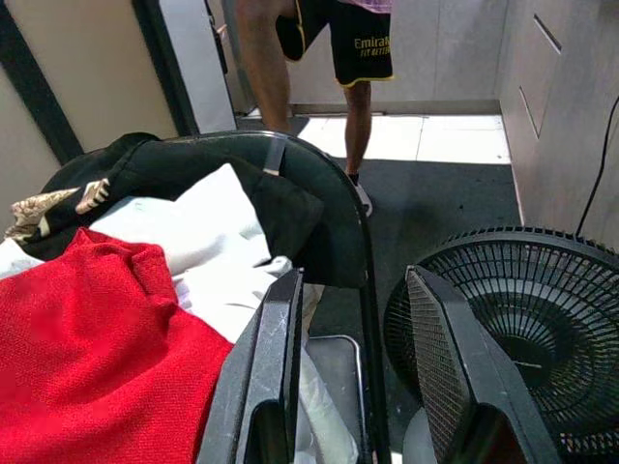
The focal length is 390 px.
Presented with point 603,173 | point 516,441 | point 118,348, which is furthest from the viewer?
point 603,173

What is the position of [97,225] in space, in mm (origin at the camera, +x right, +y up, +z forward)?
(-186, 0, 340)

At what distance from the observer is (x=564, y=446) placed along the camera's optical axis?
0.475 metres

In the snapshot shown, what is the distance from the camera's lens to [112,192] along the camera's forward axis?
1.130 feet

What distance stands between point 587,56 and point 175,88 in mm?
921

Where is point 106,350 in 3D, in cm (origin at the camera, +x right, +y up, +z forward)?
(-10.6, -6.5, 20.2)

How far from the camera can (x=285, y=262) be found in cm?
33.3

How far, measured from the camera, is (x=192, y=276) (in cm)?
31.1

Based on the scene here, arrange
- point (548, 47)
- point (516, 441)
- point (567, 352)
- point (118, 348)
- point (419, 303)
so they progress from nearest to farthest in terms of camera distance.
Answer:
point (516, 441) → point (419, 303) → point (118, 348) → point (567, 352) → point (548, 47)

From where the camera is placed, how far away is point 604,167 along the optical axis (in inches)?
25.87

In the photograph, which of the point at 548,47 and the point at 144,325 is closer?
the point at 144,325

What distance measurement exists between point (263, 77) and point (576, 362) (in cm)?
76.3

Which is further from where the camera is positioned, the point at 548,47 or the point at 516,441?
the point at 548,47

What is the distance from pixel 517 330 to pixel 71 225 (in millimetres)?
479

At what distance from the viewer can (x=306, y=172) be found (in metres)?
0.393

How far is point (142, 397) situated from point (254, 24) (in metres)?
0.797

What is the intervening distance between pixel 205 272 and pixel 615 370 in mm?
437

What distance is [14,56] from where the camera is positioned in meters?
0.712

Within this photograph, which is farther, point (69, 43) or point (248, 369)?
point (69, 43)

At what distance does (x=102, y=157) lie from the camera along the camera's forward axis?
420 millimetres

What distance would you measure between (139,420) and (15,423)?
0.057 m

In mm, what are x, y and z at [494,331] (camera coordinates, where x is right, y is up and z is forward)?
(218, -125, 455)

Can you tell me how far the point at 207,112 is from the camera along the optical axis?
1084mm
